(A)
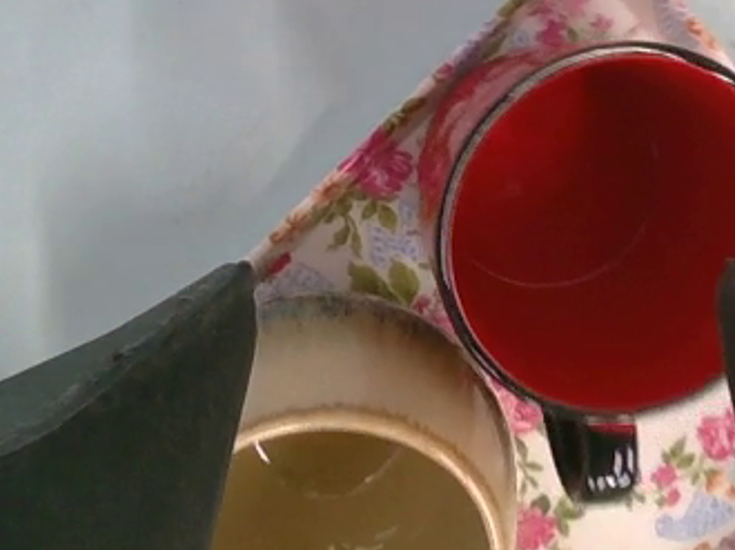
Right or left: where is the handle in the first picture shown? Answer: right
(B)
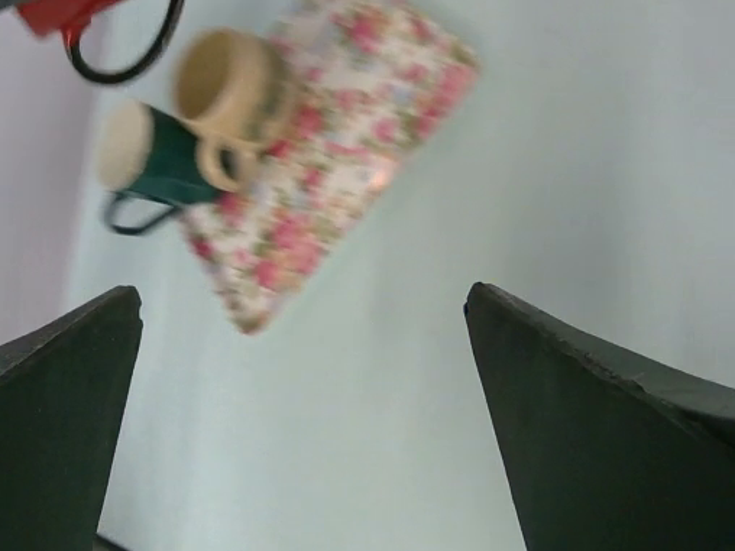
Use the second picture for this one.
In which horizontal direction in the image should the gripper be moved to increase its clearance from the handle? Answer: right
